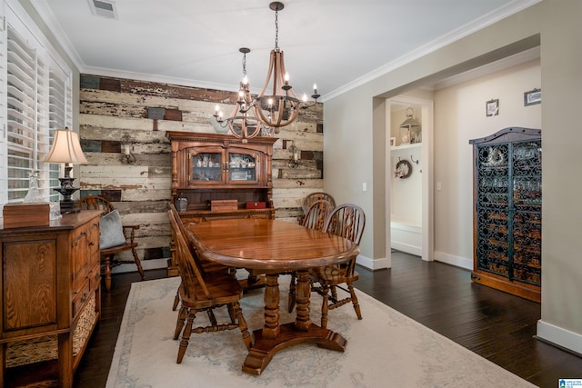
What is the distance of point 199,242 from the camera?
89.2 inches

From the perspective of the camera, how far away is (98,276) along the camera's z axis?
261cm

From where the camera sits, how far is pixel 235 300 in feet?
6.63

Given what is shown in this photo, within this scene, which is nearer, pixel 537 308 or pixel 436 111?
pixel 537 308

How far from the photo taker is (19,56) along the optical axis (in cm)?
228

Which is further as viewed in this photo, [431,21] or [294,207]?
[294,207]

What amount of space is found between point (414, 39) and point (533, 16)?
100 cm

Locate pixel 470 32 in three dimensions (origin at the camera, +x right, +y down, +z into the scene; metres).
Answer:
(1.62, -1.46, 2.88)

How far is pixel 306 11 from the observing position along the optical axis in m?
2.66

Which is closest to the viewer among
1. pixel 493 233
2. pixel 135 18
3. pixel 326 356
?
pixel 326 356

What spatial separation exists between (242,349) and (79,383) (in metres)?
0.96

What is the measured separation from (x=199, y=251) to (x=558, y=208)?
2519 millimetres

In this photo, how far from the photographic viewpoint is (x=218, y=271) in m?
2.61

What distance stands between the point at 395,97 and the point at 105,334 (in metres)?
4.21

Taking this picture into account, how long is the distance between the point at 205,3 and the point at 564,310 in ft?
11.5

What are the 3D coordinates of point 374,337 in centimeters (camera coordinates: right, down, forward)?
(62, 106, 237)

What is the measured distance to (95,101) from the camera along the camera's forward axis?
4051mm

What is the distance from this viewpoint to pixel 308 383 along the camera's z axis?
1842 millimetres

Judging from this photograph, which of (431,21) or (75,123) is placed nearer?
(431,21)

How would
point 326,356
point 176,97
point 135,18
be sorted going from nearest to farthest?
point 326,356
point 135,18
point 176,97

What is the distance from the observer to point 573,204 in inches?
86.4

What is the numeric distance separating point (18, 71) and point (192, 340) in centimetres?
224

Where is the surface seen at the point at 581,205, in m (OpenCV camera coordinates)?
(1.95, 0.08, 2.15)
